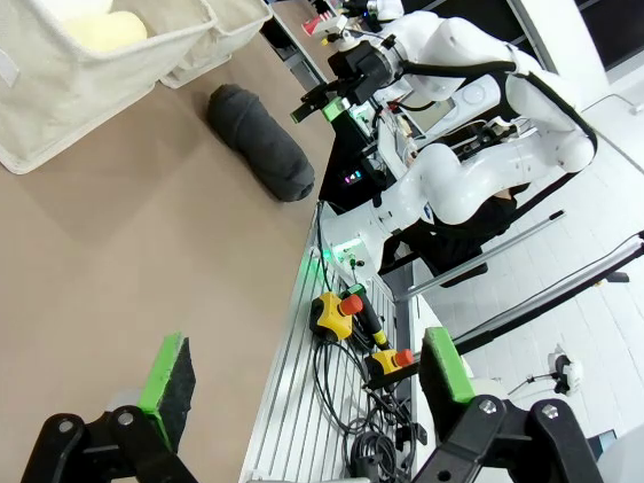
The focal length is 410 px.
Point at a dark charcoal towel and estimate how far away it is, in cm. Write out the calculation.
Pixel: (238, 117)
Endpoints: (215, 91), (309, 192)
Size in pixels = √((309 - 215)² + (192 - 91)²) = 138 px
True size ≈ 21.3 cm
Depth = focal length · true size / size in pixels = 410 · 21.3 / 138 = 63.3 cm
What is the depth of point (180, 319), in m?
0.386
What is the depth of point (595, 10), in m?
2.992
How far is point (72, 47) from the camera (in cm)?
23.2
